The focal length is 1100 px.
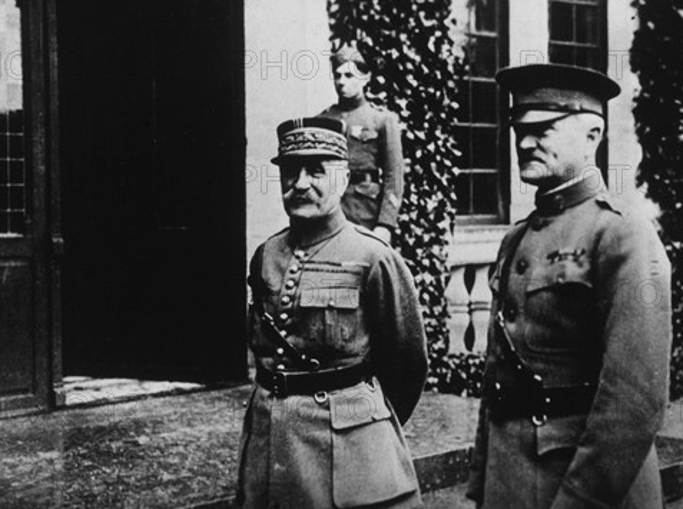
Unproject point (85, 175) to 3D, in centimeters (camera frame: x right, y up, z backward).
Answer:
(-158, 49, -680)

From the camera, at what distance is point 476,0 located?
8206 millimetres

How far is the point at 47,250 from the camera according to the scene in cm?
578

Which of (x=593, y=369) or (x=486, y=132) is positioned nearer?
(x=593, y=369)

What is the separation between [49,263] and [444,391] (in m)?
2.76

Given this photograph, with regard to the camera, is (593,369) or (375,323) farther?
(375,323)

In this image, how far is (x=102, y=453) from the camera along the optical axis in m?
4.79

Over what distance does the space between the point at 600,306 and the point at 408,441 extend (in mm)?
2562

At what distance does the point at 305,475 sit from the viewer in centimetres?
308

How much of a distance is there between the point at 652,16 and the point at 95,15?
4.55 meters

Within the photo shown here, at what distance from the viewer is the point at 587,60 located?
347 inches

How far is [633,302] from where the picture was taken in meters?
2.60

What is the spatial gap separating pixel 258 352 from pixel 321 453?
352mm

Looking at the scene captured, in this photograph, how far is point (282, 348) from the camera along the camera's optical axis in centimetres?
315

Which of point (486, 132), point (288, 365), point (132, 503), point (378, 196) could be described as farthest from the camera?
point (486, 132)

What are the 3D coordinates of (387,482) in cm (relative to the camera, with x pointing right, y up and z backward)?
(13, -65, -314)

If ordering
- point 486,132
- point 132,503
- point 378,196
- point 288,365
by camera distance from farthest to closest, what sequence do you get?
point 486,132, point 378,196, point 132,503, point 288,365

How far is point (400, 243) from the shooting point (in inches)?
288

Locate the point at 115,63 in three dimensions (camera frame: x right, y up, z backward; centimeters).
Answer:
(-136, 115, -663)

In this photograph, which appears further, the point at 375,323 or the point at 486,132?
the point at 486,132

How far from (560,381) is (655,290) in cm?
33

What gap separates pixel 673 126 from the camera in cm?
874

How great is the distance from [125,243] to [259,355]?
3730 millimetres
